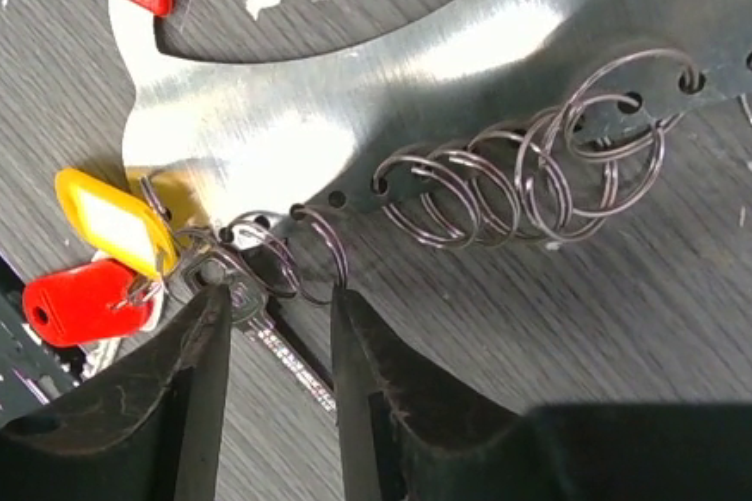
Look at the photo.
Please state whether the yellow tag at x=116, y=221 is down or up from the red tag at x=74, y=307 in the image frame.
up

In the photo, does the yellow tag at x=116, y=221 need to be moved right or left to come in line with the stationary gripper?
right

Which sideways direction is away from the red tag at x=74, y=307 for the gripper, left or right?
right

